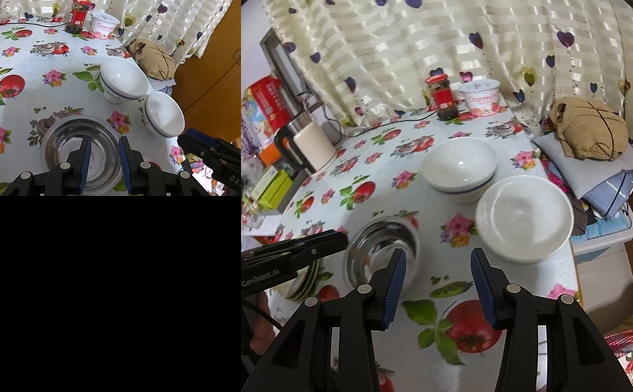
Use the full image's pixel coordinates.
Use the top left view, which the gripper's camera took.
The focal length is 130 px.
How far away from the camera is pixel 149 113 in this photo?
0.826 feet

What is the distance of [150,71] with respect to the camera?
646 millimetres

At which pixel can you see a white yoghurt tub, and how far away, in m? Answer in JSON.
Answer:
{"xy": [104, 24], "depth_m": 0.430}

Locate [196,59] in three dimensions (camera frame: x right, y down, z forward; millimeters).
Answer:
(572, -291, 847)

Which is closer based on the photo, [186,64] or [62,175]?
[62,175]

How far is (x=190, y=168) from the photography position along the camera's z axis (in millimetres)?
280

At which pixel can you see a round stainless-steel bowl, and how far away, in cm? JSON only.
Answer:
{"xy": [101, 157], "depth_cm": 21.5}

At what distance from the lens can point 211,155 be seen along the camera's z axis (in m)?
0.111

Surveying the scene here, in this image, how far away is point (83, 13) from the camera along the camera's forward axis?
1.240ft

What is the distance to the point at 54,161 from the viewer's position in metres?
0.160

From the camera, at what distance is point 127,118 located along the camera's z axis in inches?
11.69

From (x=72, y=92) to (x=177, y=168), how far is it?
0.306 metres

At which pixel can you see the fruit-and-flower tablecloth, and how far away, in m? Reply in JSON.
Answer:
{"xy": [22, 63], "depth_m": 0.257}

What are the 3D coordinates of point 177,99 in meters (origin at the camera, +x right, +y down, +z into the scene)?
(0.473, 0.008, 1.037)

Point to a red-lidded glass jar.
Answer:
[77, 15]

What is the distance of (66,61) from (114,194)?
1.077 feet

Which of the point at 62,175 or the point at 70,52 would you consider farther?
the point at 70,52

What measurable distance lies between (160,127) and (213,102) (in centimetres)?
79.5

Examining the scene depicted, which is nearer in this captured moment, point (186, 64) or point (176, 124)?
point (176, 124)

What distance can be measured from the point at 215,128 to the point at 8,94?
111.5 cm

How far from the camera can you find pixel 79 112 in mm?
251
